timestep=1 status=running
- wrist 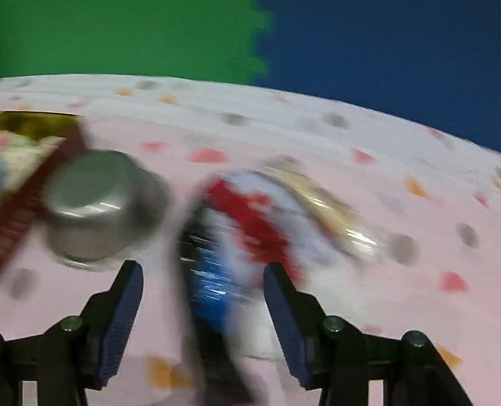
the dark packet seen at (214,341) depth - 18.0 cm.
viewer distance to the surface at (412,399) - 5.5 cm.
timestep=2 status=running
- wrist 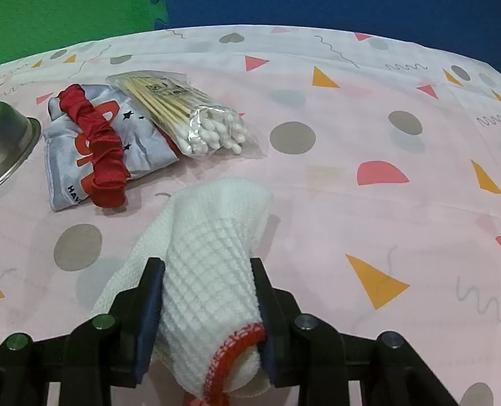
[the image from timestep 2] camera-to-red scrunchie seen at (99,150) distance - 15.8 cm.
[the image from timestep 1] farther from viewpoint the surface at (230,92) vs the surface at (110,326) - The surface at (230,92).
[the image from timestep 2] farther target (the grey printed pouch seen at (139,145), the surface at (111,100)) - The surface at (111,100).
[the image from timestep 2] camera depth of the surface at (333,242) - 14.6 cm.
